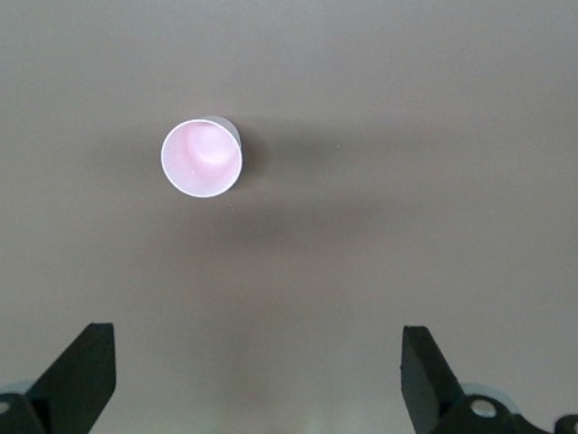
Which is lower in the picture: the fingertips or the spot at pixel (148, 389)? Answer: the spot at pixel (148, 389)
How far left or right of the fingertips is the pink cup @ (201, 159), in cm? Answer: left: 8.8 cm
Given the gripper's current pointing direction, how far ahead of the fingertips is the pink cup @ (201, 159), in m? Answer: approximately 0.370 m
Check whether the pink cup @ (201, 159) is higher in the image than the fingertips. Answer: yes
